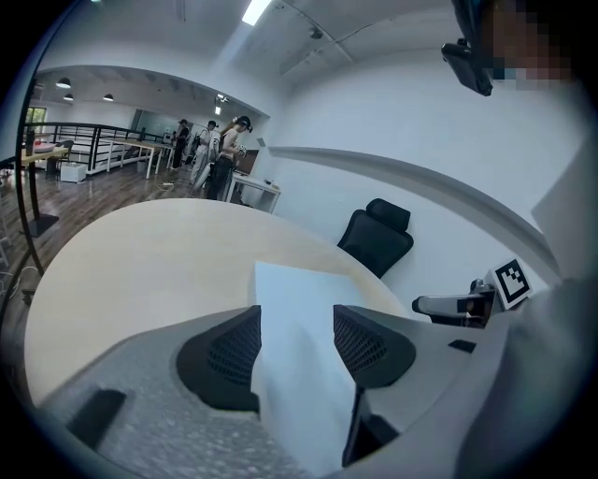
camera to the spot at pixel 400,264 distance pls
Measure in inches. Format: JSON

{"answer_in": 35.9}

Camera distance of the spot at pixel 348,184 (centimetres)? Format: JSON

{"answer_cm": 133.8}

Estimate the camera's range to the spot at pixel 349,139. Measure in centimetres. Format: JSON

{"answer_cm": 118.8}

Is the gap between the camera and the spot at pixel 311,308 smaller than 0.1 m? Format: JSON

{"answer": false}

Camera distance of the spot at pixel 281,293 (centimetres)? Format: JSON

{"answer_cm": 20.8}

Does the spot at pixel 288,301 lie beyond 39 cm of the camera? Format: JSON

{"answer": false}

